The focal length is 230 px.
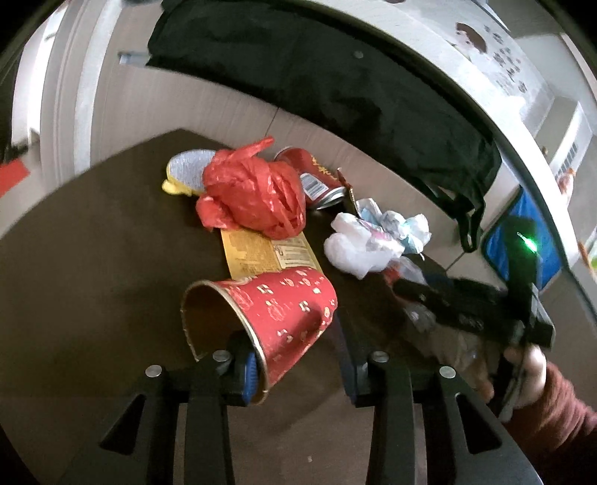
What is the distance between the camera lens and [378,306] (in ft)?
0.771

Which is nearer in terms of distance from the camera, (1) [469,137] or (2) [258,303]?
(2) [258,303]

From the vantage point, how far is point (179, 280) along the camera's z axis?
153 millimetres

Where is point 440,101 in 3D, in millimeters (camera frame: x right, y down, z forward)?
(212, -227, 241)

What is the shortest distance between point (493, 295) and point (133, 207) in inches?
14.30

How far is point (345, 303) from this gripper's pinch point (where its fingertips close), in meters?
0.098

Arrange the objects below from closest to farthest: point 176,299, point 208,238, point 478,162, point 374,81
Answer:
1. point 176,299
2. point 208,238
3. point 374,81
4. point 478,162

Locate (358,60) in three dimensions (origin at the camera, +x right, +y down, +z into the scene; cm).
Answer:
(8.2, -26.5, 22.8)

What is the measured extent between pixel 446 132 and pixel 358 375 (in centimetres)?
36.2

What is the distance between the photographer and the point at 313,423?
123 millimetres

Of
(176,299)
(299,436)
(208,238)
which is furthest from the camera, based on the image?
(208,238)

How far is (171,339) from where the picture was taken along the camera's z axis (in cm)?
12.2

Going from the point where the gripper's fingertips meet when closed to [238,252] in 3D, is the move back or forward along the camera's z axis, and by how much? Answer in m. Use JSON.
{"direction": "forward", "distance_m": 0.068}

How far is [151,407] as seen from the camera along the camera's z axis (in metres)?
0.047

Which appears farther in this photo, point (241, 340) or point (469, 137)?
point (469, 137)

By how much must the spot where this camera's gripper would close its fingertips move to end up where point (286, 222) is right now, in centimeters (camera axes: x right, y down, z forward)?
(-1.2, -6.2, 7.4)

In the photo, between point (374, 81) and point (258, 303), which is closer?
point (258, 303)

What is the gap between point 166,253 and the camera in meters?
0.162

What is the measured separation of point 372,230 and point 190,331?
0.215 metres

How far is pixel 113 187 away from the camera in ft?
0.569

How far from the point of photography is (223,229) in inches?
7.93

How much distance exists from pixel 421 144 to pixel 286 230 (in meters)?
0.255

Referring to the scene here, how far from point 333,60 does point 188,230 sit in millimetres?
289

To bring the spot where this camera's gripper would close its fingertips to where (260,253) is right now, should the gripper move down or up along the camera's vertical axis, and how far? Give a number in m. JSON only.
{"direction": "up", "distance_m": 0.033}

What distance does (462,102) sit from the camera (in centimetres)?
23.2

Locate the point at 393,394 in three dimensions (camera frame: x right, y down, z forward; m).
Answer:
(0.029, 0.043, 0.056)
